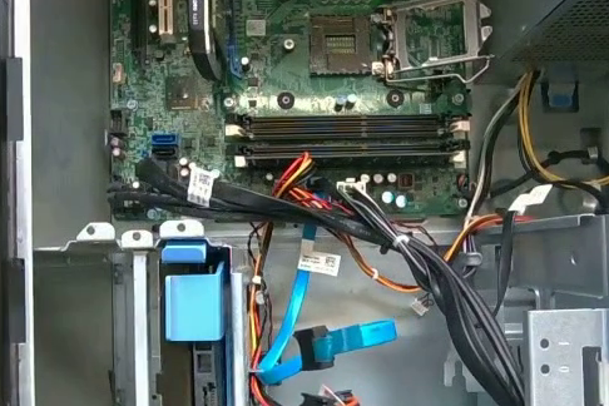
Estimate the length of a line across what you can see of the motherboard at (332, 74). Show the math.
Actual size ≈ 23.6 cm
Edge pixels: (111, 72), (466, 76)
Size in the image = sqrt((466 - 111)^2 + (76 - 72)^2) = 355 px
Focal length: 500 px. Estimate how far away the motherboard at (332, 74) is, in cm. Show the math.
Depth = focal length * actual size / size in the image = 500 * 23.6 / 355 = 33.2 cm
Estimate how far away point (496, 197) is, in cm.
34.8
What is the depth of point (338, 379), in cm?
35.3
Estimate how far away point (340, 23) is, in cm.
34.1
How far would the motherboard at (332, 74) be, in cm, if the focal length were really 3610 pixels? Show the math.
Depth = focal length * actual size / size in the image = 3610 * 23.6 / 355 = 240.0 cm
